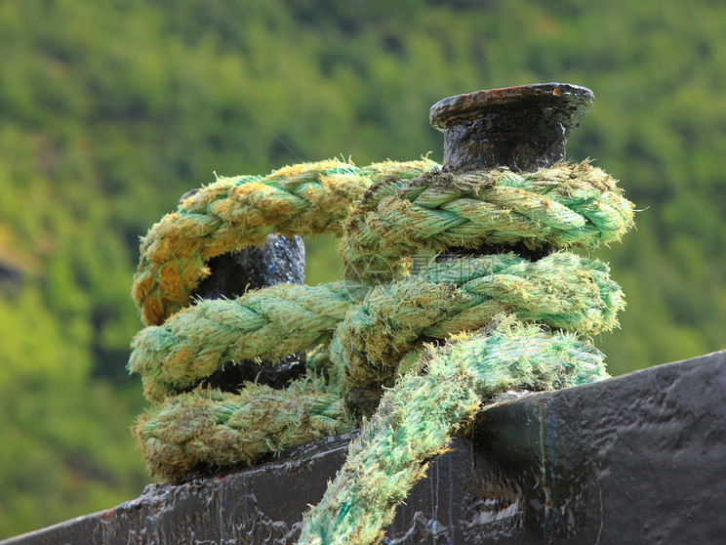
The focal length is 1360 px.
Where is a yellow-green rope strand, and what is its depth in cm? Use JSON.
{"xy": [431, 427], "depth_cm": 107.6}
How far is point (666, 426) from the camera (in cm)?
94.9
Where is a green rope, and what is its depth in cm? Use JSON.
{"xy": [371, 320], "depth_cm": 127.6}
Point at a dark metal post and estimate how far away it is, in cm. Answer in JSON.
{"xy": [508, 133], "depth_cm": 129.5}
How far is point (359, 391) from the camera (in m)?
1.34
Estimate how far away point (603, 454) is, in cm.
98.5
